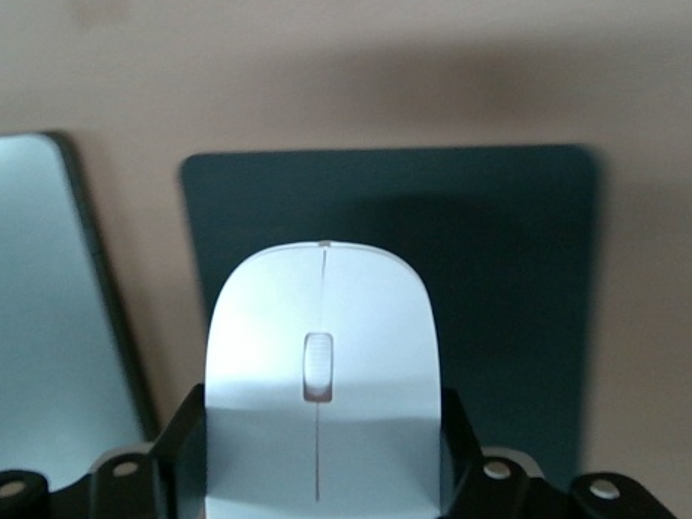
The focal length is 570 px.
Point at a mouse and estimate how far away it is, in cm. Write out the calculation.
Position in the image: (323, 369)
Opposite edges: (205, 393), (440, 393)
Apparent span = 440 - 205 = 235 px
Real span: about 5.6 cm
Depth = focal length * real span / apparent span = 570 * 5.6 / 235 = 13.6 cm
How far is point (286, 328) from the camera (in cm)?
13.8
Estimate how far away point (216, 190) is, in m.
0.23
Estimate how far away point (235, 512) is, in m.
0.13
